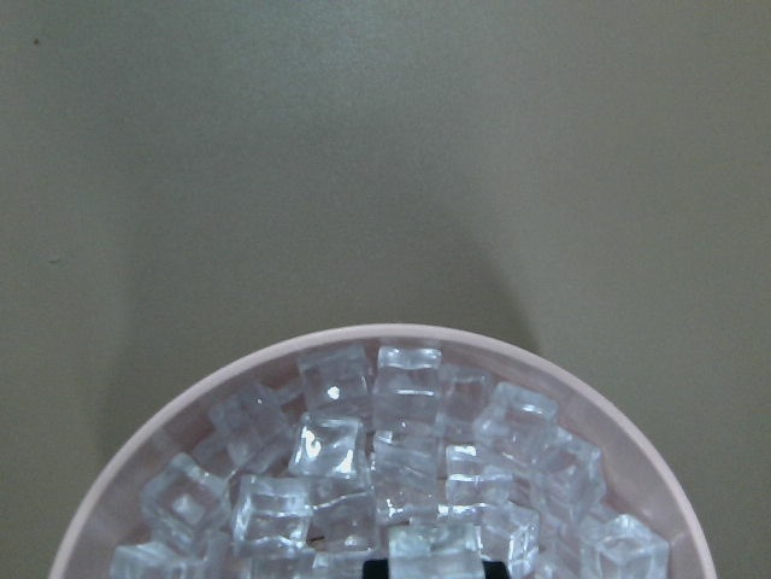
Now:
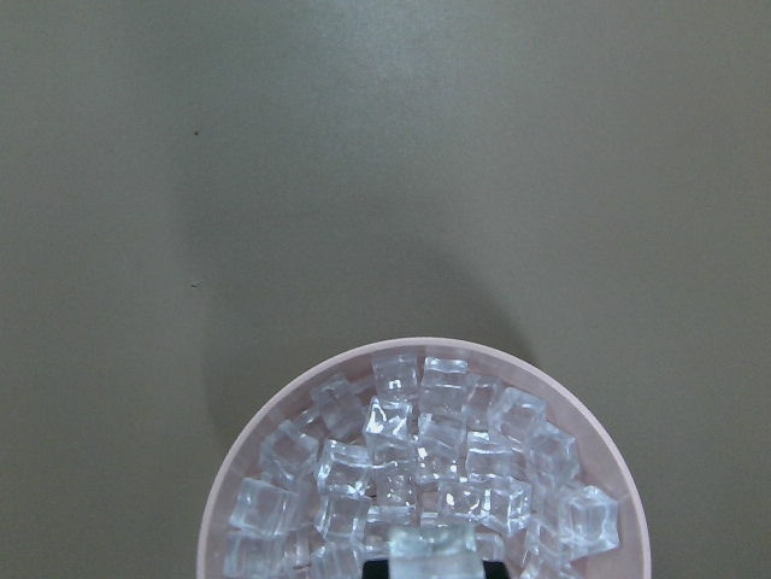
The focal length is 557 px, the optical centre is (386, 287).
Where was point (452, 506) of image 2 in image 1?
hidden
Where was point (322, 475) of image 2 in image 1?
[240, 526]
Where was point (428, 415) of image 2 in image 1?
[387, 434]
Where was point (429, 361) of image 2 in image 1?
[384, 353]
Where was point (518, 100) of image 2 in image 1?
out of view
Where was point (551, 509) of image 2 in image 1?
[567, 546]
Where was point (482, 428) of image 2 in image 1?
[466, 441]
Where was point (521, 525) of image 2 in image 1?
[526, 567]
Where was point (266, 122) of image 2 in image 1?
[139, 23]
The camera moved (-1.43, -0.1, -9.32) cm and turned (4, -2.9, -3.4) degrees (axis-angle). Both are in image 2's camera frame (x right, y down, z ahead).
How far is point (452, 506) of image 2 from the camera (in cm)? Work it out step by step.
Same point in image 1: hidden, so can't triangulate
Estimated depth: about 30.0 cm
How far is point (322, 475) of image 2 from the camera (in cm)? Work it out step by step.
Same point in image 1: (240, 526)
Lens distortion: small
Without the rotation = (240, 526) rotated by (-4, 2.9, 3.4) degrees = (250, 562)
Shift in y = 562 - 475 = 87 px
Pixels from centre = 562 - 287 = 275 px
Depth = (focal length * move down - pixels from centre * move ahead) / shift = (557 * (-0.1) - 275 * (-9.32)) / 87 = (-55.7 - (-2563)) / 87 = 2507.3 / 87 = 28.8 cm
